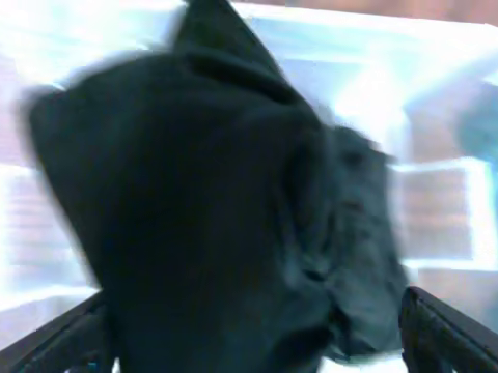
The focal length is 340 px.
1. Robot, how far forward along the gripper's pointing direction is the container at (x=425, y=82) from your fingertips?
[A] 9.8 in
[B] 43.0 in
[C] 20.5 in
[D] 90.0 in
A
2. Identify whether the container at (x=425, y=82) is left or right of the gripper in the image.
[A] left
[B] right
B
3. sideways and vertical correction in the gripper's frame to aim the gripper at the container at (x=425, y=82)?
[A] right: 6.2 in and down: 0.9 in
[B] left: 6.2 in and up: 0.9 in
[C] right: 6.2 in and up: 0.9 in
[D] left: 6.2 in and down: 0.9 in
C
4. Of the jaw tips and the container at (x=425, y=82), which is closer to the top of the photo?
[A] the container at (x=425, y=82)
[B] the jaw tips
A
